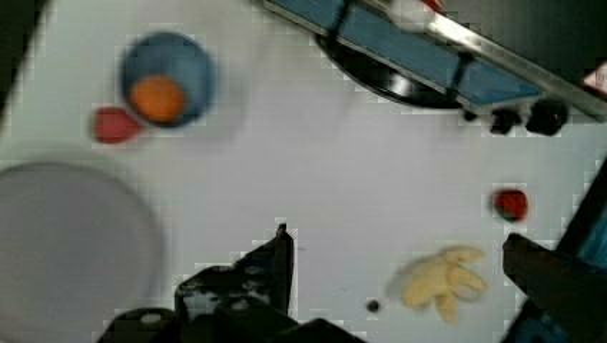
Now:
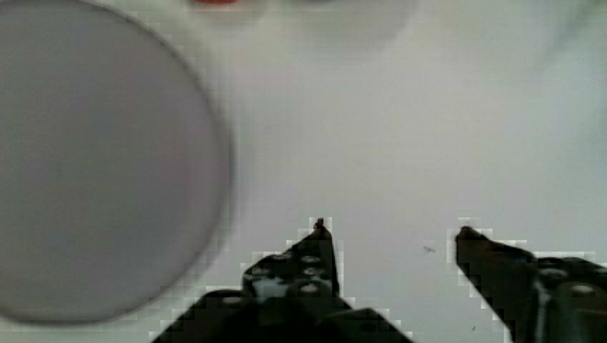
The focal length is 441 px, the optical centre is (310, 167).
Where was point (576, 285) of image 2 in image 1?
on the gripper
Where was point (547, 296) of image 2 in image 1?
on the gripper
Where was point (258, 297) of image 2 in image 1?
on the gripper
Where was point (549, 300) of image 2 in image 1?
on the gripper
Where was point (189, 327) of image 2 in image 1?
on the gripper
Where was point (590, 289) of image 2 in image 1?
on the gripper
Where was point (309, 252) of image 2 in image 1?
on the gripper
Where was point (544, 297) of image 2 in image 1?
on the gripper
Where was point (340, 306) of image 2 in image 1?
on the gripper
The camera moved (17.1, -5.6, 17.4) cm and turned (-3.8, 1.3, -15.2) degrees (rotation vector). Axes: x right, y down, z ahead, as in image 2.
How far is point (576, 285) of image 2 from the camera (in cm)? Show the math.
Match in image 1: it moves with the camera, so can't triangulate
Estimated depth ≈ 11.3 cm
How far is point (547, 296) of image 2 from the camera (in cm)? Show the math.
Match in image 1: it moves with the camera, so can't triangulate
Estimated depth ≈ 11.6 cm
